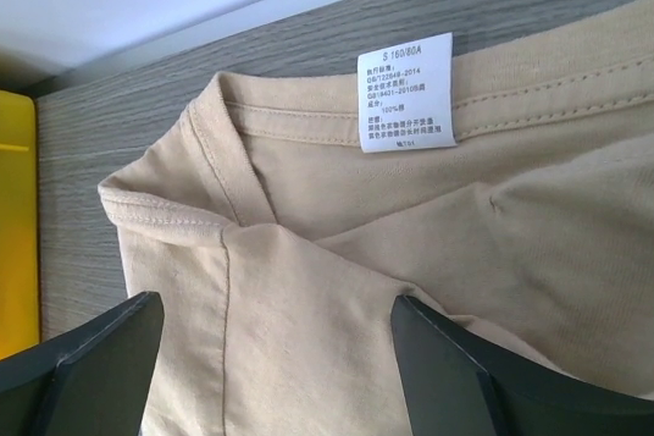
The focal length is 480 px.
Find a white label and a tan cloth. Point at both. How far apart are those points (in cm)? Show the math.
White label: pixel (405, 112), depth ~ 14.1 cm
Tan cloth: pixel (277, 237), depth ~ 17.2 cm
Difference across the image ~ 5.3 cm
Depth difference = 17.2 - 14.1 = 3.1 cm
Distance = sqrt(difference across the image**2 + depth difference**2) = sqrt(5.3**2 + 3.1**2) = 6.1 cm
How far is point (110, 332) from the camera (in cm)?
10.4
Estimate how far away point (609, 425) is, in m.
0.051
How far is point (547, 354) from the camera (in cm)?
12.4
